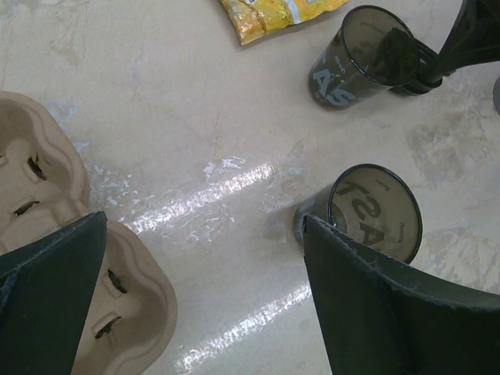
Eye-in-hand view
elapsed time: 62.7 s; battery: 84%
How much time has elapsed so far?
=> The elapsed time is 62.7 seconds.
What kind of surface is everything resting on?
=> A pale, shiny surface
The cardboard carrier at (12, 180): left or right of the hand?
=> left
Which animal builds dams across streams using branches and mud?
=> The beaver
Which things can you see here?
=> I can see two dark see-through cups, a brown molded cup carrier, part of a yellow packet, and some black gripper parts.
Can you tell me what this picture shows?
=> It shows a view down onto a pale, shiny surface with two dark translucent cups, a molded carrier, a yellow packet at the top edge, and black gripper parts.
